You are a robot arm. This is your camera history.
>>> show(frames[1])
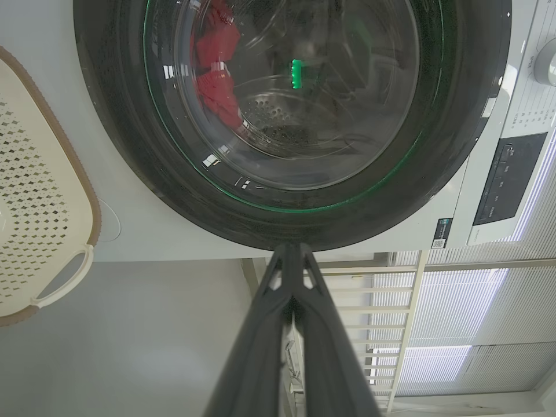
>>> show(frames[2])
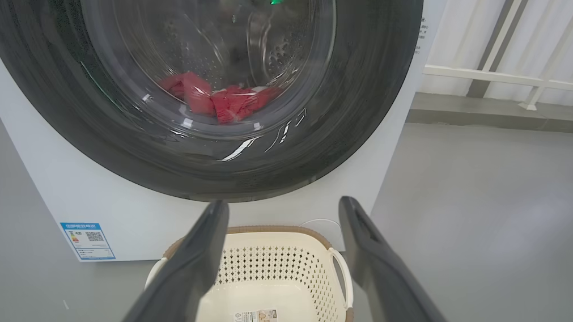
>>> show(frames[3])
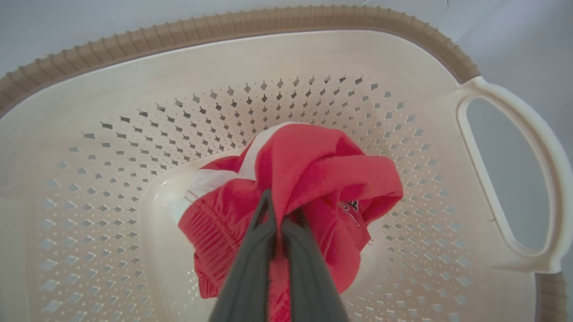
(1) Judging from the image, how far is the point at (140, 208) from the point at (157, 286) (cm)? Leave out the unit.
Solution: 8
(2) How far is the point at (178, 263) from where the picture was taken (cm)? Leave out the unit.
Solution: 23
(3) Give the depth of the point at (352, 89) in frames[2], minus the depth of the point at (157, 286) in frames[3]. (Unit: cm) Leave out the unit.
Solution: 18
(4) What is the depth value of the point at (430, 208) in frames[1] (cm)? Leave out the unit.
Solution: 40
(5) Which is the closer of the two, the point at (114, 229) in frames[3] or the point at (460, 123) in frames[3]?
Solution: point at (460, 123) in frames[3]
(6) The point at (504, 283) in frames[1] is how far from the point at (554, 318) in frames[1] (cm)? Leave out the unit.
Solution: 58
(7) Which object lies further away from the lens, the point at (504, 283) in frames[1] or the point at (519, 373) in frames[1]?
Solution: point at (519, 373) in frames[1]
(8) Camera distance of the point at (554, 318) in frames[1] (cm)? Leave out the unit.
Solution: 172
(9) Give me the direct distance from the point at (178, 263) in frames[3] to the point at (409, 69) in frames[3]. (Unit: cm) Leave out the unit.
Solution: 28
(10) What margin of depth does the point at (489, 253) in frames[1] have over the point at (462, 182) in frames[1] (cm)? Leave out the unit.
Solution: 117
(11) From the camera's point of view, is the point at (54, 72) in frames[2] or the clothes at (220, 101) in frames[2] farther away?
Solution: clothes at (220, 101) in frames[2]
